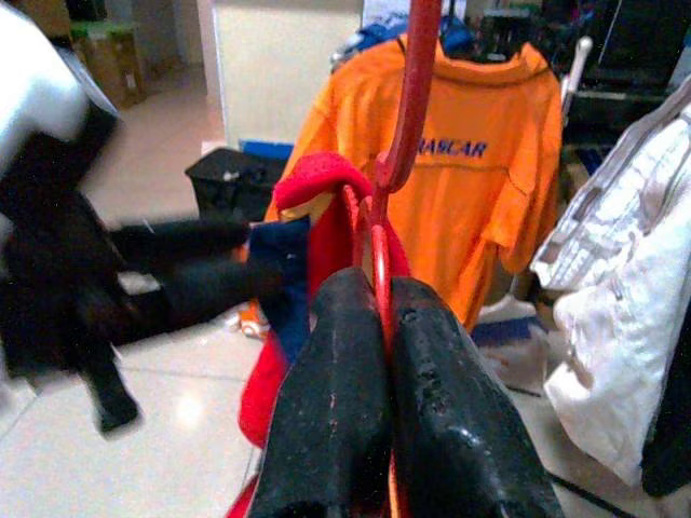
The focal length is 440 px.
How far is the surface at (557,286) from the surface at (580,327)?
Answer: 84 mm
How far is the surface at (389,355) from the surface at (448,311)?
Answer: 14 mm
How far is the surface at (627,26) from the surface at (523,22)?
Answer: 260 mm
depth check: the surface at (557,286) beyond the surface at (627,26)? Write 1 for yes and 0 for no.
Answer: 0
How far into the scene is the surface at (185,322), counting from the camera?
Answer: 186 mm
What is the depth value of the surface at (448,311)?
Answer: 78 mm
